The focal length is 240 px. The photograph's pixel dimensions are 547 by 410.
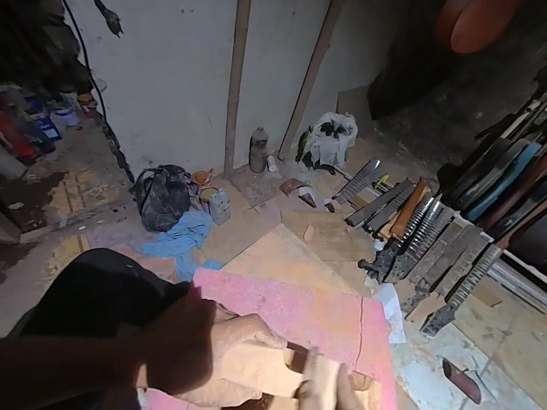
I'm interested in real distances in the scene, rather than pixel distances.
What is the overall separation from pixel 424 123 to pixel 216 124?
149.5 centimetres

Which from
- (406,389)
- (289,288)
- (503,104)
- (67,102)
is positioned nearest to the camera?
(289,288)

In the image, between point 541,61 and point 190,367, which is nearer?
point 190,367

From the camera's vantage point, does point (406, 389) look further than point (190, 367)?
Yes

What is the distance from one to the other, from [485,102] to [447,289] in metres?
1.146

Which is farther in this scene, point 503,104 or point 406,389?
point 503,104

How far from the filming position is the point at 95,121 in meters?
1.714

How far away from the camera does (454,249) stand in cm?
122.8

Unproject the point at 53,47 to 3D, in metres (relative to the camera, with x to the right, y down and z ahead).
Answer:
(-1.576, -1.131, 1.732)

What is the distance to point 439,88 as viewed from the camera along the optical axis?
159.0cm

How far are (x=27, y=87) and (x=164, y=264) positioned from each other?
1.662 m

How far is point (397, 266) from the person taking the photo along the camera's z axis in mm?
1159

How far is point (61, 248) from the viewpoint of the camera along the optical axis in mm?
1121

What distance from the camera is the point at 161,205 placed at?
112.2cm

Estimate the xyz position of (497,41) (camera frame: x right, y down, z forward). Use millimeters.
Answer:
(1139, -832, 1228)

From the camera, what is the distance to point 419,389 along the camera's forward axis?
0.911m

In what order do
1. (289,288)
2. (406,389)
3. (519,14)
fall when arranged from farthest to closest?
(519,14), (406,389), (289,288)

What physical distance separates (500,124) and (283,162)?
4.234 feet

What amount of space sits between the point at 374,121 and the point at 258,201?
1.274m

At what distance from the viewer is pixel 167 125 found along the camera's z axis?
4.101 feet

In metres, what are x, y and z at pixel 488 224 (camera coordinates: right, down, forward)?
(1.161, 0.102, 1.305)

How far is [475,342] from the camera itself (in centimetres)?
104.5

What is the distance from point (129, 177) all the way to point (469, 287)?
6.046 ft
